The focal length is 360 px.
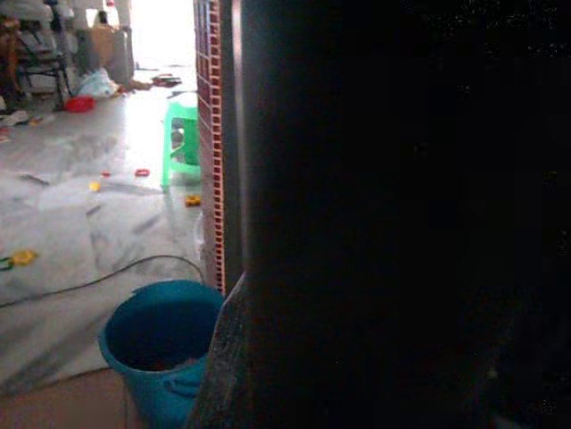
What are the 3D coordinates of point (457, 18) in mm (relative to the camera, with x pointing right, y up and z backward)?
(40, 44, -83)

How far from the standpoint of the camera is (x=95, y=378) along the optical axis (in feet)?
2.957

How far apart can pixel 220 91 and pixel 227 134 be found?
87 mm

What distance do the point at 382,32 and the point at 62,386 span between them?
108.2 cm

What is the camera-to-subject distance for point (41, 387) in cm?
88.0

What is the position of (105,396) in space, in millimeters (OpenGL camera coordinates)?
(-428, -448, -865)

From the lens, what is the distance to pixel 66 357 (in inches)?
37.24

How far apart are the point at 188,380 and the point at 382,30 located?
0.711 metres

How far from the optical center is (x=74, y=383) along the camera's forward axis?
2.915 ft

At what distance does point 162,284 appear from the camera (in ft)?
2.828

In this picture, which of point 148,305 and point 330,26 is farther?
point 148,305

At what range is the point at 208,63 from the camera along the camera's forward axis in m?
0.697

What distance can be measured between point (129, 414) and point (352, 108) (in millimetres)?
972

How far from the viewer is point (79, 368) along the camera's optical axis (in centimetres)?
92.0

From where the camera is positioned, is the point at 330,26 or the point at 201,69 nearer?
the point at 330,26

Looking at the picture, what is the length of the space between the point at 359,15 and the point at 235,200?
757 millimetres

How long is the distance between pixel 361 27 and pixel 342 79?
1.2 centimetres

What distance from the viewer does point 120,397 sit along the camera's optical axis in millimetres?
865

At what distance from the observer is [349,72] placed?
9.1 cm

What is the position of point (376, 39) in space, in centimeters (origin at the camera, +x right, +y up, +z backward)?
(2.2, 4.1, -8.8)

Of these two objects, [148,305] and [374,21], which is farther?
[148,305]
